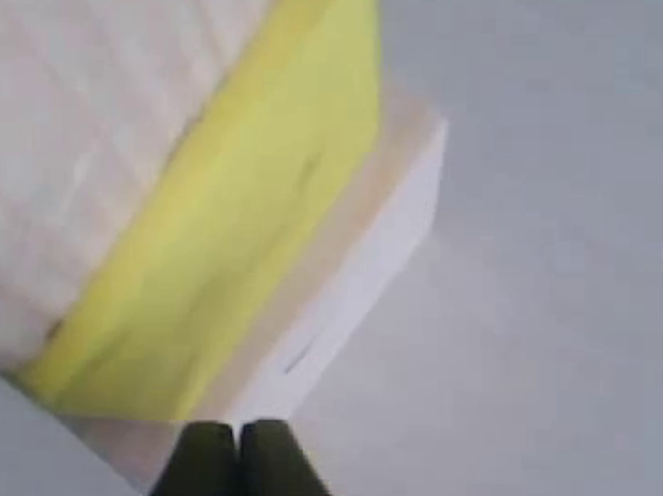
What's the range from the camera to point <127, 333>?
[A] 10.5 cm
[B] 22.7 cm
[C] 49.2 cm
[A]

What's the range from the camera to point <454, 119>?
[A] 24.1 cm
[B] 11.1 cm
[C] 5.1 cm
[A]

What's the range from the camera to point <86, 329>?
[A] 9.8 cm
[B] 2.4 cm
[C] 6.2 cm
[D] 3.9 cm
[A]

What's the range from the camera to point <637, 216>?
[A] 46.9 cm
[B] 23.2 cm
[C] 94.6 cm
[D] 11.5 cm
[B]

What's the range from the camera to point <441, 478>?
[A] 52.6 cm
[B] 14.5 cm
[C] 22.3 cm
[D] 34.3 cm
[C]

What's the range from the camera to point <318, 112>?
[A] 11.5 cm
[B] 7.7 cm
[A]

